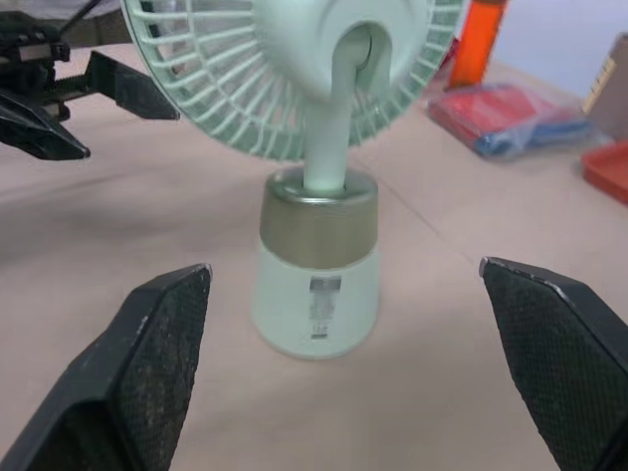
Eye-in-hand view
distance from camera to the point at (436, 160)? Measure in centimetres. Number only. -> 40.3
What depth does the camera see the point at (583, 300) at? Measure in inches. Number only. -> 2.7
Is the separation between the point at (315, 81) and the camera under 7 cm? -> No
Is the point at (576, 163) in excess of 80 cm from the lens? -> No
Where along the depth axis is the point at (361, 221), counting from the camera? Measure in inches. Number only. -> 7.7
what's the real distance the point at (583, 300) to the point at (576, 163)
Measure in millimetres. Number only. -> 422
